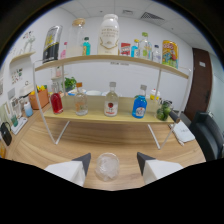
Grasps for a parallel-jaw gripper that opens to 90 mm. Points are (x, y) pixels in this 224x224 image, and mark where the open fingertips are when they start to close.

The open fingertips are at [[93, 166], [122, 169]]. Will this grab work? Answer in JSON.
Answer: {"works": true}

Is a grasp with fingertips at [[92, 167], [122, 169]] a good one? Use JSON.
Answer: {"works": true}

